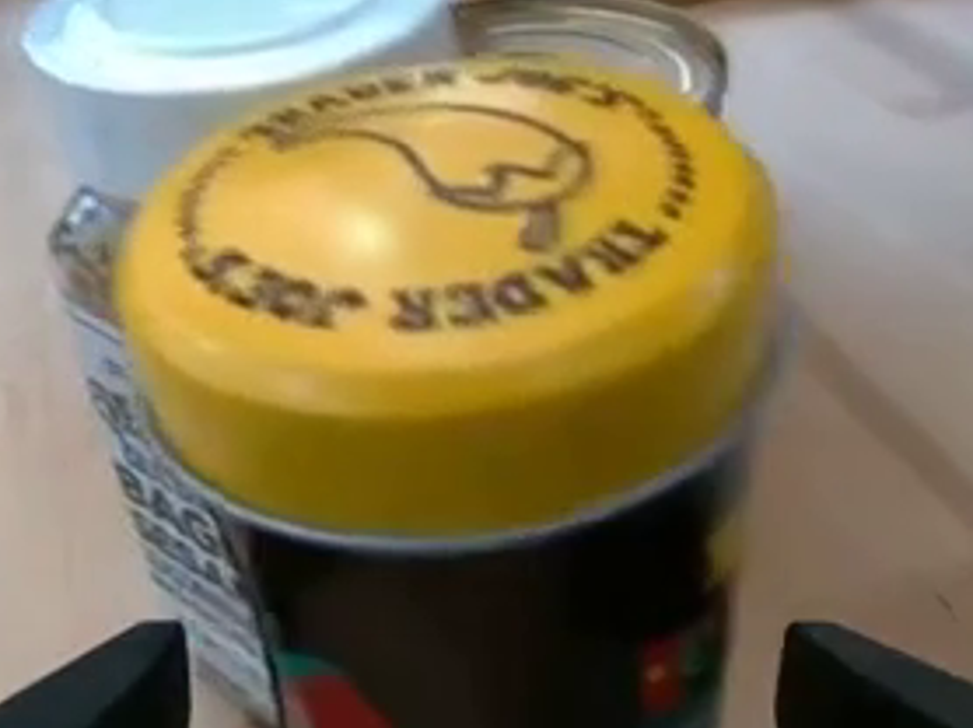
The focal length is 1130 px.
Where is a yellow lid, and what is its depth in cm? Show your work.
Location: (449, 295)
Edge pixels: (125, 324), (768, 275)
Size in pixels = √((768 − 125)² + (324 − 275)²) = 645 px
True size ≈ 4.4 cm
Depth = focal length × true size / size in pixels = 1130 × 4.4 / 645 = 7.7 cm
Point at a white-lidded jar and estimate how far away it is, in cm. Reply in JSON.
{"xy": [176, 36], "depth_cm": 11.1}
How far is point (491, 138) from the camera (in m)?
0.084
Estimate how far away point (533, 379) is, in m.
0.068
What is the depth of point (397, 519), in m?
0.073
